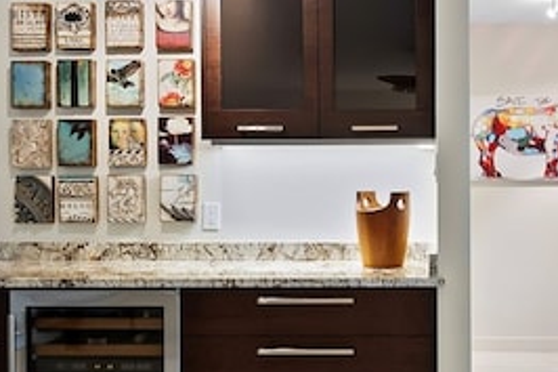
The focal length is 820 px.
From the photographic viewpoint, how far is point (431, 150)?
3574 mm

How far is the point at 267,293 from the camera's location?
313 centimetres

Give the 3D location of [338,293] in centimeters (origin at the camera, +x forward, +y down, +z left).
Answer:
(308, 40, -23)

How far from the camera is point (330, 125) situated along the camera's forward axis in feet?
10.9

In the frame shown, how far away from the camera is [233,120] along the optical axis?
3.40 metres

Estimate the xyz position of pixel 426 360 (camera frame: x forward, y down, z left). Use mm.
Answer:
(3016, 653, -554)

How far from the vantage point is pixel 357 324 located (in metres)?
3.06

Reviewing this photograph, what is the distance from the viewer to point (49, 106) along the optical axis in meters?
3.80

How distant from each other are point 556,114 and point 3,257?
391cm

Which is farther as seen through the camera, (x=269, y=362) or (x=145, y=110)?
(x=145, y=110)

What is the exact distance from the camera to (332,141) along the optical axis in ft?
11.0

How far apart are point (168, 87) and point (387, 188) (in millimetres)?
1040

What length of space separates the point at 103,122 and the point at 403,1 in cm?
143

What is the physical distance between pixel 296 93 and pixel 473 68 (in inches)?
115

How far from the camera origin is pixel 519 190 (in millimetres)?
5917

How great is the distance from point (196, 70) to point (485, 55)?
118 inches

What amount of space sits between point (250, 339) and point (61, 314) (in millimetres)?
719

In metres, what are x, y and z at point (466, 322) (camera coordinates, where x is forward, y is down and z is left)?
(3.01, 0.51, -0.70)

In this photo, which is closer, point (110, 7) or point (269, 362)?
point (269, 362)

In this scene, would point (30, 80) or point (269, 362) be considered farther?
point (30, 80)

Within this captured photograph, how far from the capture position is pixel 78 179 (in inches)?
149
